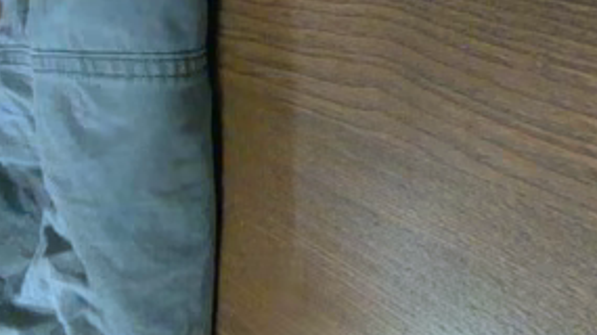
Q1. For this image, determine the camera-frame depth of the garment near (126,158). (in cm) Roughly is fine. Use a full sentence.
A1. From the lens, the garment near (126,158) is about 33 centimeters away.

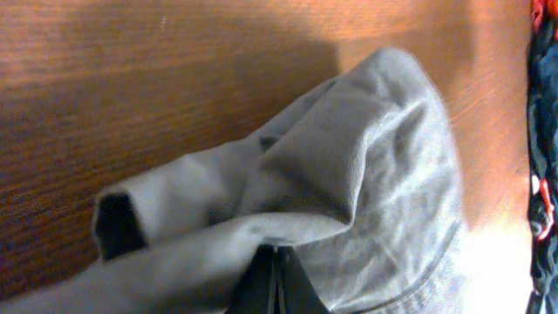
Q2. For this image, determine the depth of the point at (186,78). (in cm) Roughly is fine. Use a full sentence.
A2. From the lens, the point at (186,78) is about 11 centimeters away.

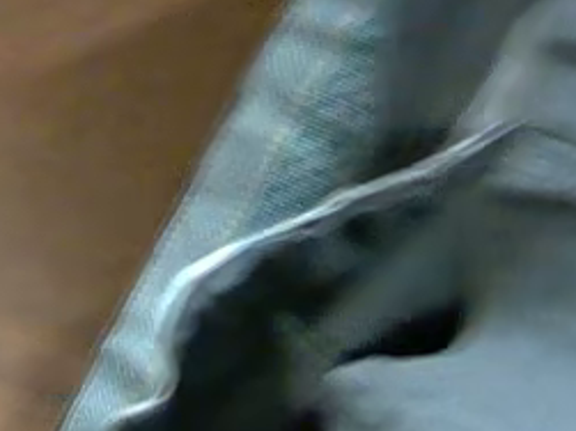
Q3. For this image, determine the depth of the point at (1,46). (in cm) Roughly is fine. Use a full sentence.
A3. From the lens, the point at (1,46) is about 23 centimeters away.

